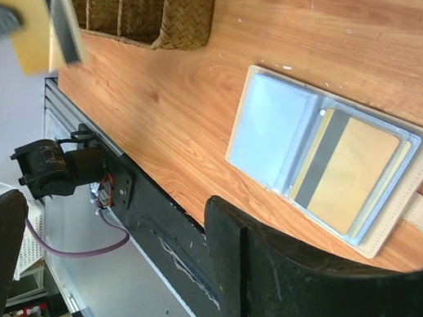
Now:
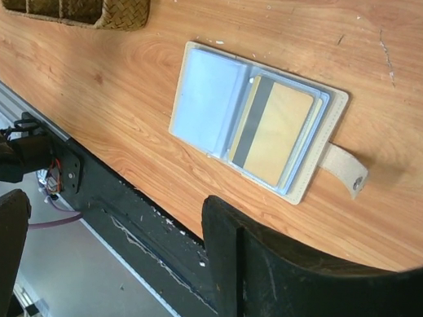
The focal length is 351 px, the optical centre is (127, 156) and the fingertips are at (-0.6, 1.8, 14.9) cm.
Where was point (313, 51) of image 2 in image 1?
[402, 85]
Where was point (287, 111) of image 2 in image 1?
[364, 151]
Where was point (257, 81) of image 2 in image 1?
[329, 114]
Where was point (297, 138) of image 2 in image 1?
[376, 183]
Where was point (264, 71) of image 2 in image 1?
[338, 103]
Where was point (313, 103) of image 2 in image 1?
[399, 146]
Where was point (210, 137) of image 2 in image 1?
[271, 170]
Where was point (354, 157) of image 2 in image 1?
out of view
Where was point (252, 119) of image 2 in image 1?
[320, 156]
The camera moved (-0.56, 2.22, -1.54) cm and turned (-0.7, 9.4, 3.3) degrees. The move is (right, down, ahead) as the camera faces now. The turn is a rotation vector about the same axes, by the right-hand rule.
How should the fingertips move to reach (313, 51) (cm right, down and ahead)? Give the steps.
Same point in image 1: (402, 85)
Lens distortion: small
With the camera's turn undone = (402, 85) rotated by (0.7, -9.4, -3.3) degrees = (316, 75)
Disparity in y = 75 - 51 = 24 px
Pixels from centre = 75 - 156 = -81 px
Depth = (focal length × move down - pixels from centre × move ahead) / disparity = (351 × 2.22 - (-81) × (-1.54)) / 24 = (779.22 - 124.74) / 24 = 654.48 / 24 = 27.3 cm
Right of the camera = (x - centre x) × depth / focal length = (313 - 127) × 27.3 / 351 = 14.5 cm
Down from the camera = (y - centre y) × depth / focal length = (51 - 156) × 27.3 / 351 = -8.2 cm
Offset = (right, down, depth) - fingertips = (14.5, -8.2, 27.3) - (-0.6, 1.8, 14.9) = (15.1, -10.0, 12.4) cm
Is that point where the fingertips would close? no
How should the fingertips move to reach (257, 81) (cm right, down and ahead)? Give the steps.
Same point in image 1: (329, 114)
Lens distortion: small
With the camera's turn undone = (329, 114) rotated by (0.7, -9.4, -3.3) degrees = (256, 104)
Disparity in y = 104 - 81 = 23 px
Pixels from centre = 104 - 156 = -52 px
Depth = (focal length × move down - pixels from centre × move ahead) / disparity = (351 × 2.22 - (-52) × (-1.54)) / 23 = (779.22 - 80.08) / 23 = 699.14 / 23 = 30.4 cm
Right of the camera = (x - centre x) × depth / focal length = (257 - 127) × 30.4 / 351 = 11.3 cm
Down from the camera = (y - centre y) × depth / focal length = (81 - 156) × 30.4 / 351 = -6.5 cm
Offset = (right, down, depth) - fingertips = (11.3, -6.5, 30.4) - (-0.6, 1.8, 14.9) = (11.9, -8.3, 15.5) cm
Is that point where the fingertips would close? no
